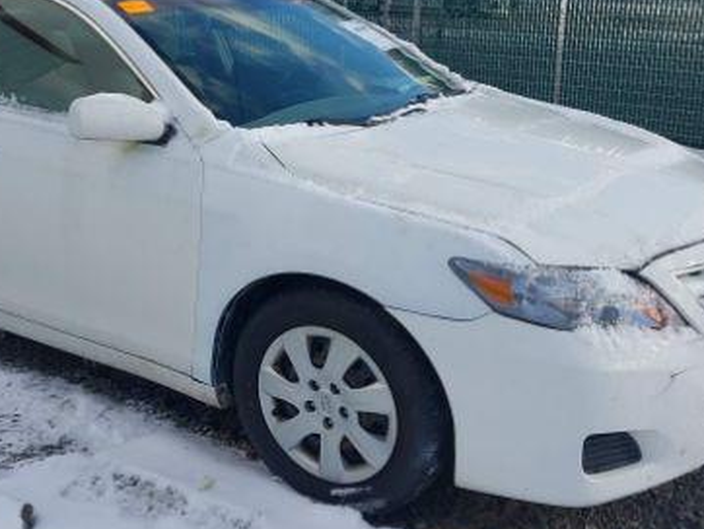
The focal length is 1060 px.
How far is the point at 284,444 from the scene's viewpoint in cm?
340

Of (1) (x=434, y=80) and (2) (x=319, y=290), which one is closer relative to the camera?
(2) (x=319, y=290)

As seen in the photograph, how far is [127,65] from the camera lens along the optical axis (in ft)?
11.9

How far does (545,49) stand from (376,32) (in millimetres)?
3998

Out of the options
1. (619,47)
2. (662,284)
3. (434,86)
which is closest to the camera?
(662,284)

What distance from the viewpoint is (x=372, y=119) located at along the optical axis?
3.79m

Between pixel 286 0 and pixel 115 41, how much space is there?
3.21 ft

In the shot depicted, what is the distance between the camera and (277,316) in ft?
10.8

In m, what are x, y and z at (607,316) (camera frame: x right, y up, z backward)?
(0.69, -0.14, -2.98)

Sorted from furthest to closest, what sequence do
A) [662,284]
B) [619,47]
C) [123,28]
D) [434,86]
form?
[619,47]
[434,86]
[123,28]
[662,284]

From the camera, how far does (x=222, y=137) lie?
11.3ft

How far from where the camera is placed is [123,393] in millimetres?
4095

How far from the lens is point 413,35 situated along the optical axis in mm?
8803

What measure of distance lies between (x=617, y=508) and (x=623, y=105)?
5.21 meters

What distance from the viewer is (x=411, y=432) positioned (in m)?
3.11

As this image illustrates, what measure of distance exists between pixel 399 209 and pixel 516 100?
1.64 metres

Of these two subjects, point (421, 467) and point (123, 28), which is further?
point (123, 28)

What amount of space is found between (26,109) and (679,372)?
2.41 metres

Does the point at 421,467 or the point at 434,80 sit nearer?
the point at 421,467

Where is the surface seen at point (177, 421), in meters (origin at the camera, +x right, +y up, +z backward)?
(-0.64, -0.58, -3.91)

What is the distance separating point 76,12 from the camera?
381 cm

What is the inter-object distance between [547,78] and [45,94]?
5.35 metres

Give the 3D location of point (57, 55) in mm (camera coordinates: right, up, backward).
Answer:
(-1091, 776, -3849)
